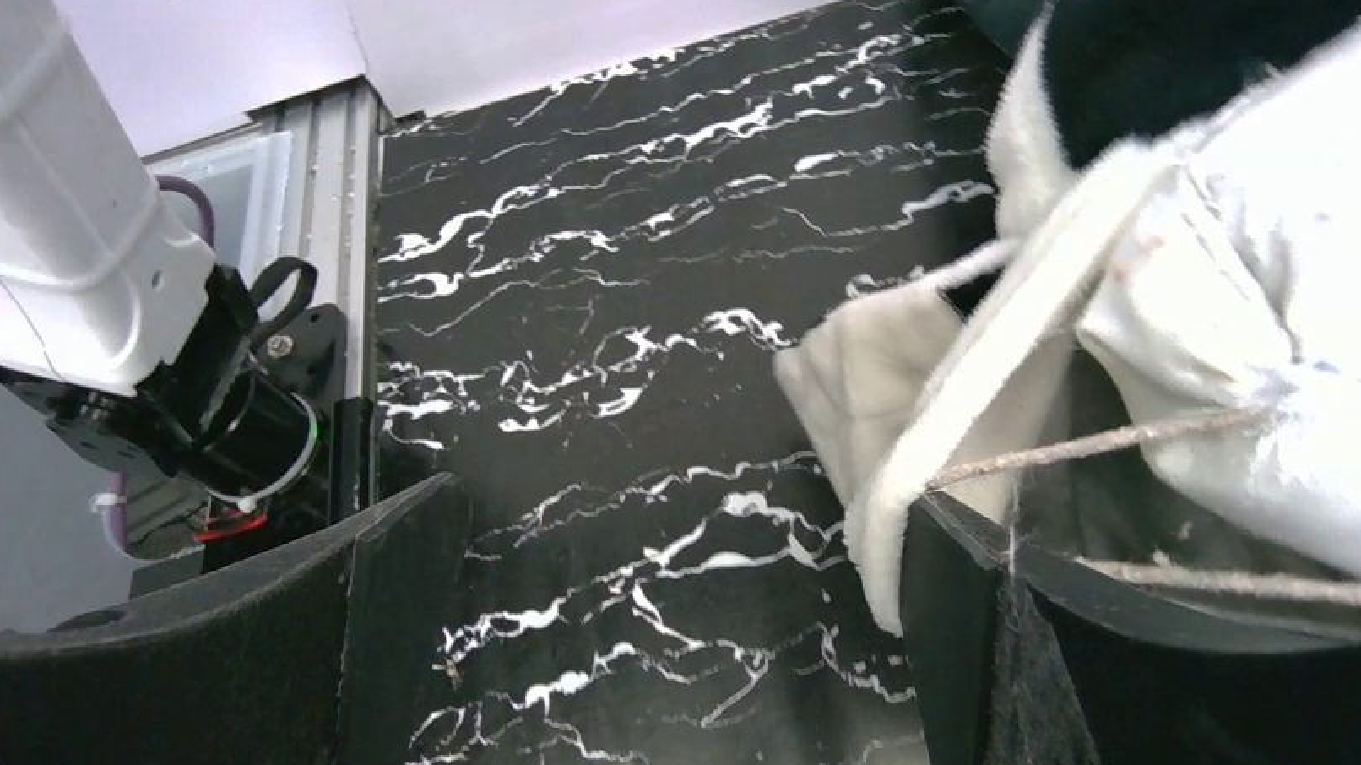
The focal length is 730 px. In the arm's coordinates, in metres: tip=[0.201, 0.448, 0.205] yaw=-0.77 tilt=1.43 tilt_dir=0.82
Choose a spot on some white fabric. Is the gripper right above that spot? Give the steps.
White fabric: at (1247, 313)
Spot straight below the gripper: (766, 677)
Gap right in the picture ≈ 0.102 m
Gap up in the picture ≈ 0.010 m
Picture right, in the arm's axes = (cos(yaw), sin(yaw)) = (cos(-0.77), sin(-0.77)) = (0.718, -0.696)
Picture up, in the arm's axes = (-sin(yaw), cos(yaw)) = (0.696, 0.718)
Move = gap right × picture right + gap up × picture up = 0.102 × (0.718, -0.696) + 0.010 × (0.696, 0.718) = (0.080, -0.064) m
New position = tip + move = (0.201, 0.448) + (0.080, -0.064) = (0.281, 0.384) m
Distance to move = √(0.080² + (-0.064)²) = 0.102 m
Lined up (within 0.02 m)? 0.102 ≥ 0.02, so no
